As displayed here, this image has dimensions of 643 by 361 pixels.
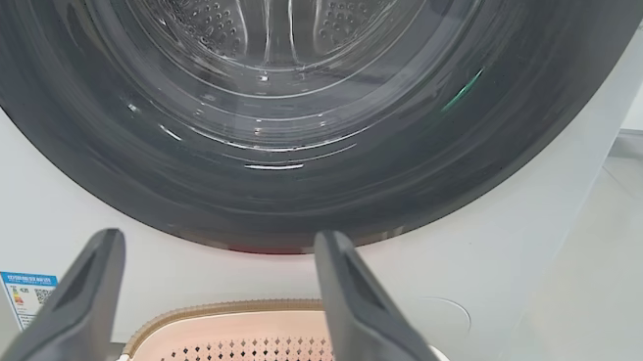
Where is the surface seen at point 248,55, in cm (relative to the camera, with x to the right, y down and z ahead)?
(-6.2, -10.6, 40.8)

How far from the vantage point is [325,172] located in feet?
1.31

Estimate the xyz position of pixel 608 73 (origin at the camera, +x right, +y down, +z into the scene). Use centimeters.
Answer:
(18.9, -7.1, 36.2)

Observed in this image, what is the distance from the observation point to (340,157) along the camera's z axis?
1.308 ft

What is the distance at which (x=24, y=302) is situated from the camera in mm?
486

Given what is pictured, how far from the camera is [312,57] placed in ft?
1.34

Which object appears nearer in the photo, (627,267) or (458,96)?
(458,96)

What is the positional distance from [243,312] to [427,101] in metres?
0.25

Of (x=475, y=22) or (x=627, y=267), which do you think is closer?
(x=475, y=22)

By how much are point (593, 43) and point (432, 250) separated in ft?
0.69

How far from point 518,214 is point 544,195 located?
2.6cm

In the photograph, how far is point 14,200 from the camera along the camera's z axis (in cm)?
41.4

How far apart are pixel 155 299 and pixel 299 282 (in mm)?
154

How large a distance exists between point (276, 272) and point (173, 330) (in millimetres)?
114

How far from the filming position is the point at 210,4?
39.3 centimetres

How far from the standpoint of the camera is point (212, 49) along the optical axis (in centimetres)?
39.9

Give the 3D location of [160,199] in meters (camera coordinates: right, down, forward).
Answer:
(-0.137, 0.016, 0.397)

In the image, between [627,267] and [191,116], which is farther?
[627,267]

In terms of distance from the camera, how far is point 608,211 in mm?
925

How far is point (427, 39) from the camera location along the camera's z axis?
38.7 centimetres

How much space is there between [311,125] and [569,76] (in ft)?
0.59
